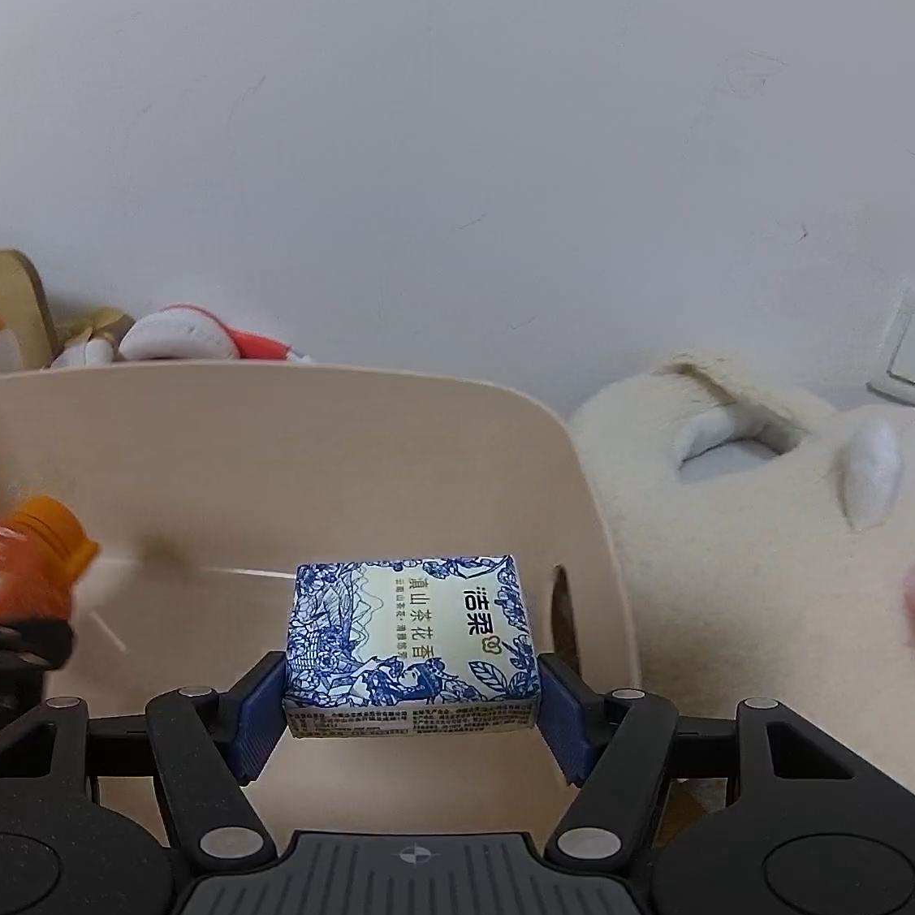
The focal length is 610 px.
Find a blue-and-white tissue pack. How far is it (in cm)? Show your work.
Pixel: (413, 645)
Edges: (285, 651), (532, 642)
Size in pixels = √((532 - 285)² + (651 - 642)²) = 247 px
Real size ≈ 5.5 cm
Distance = focal length · real size / size in pixels = 610 · 5.5 / 247 = 13.6 cm
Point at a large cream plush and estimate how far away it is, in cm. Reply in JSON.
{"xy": [823, 543], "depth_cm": 16.9}
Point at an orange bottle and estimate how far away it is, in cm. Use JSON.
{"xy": [3, 567], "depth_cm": 17.8}
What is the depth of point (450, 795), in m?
0.229
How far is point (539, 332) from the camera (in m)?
0.366
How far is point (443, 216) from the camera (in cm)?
32.5
